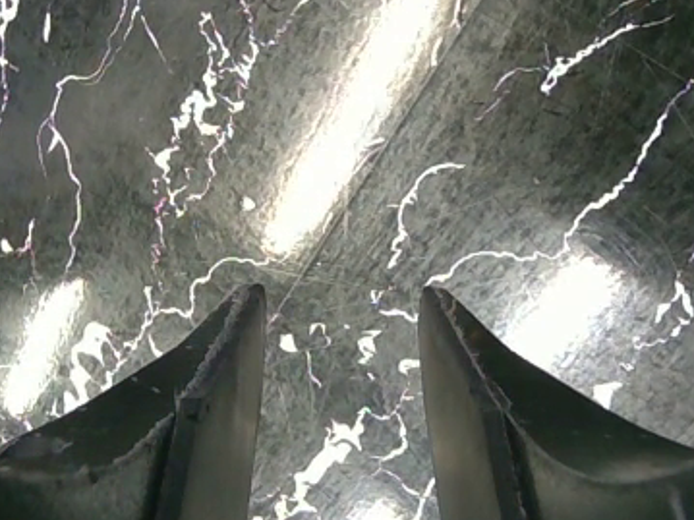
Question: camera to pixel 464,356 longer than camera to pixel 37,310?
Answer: No

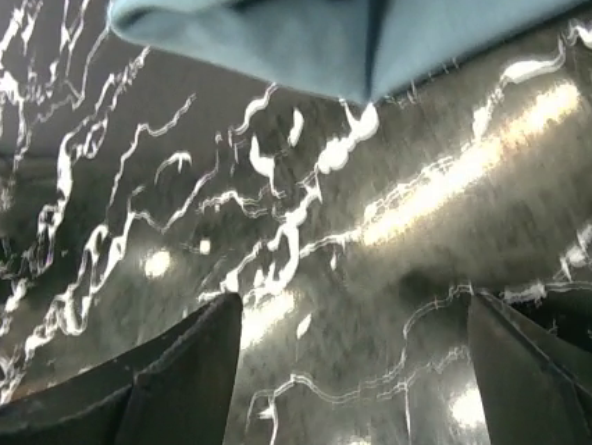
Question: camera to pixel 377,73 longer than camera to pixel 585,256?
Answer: Yes

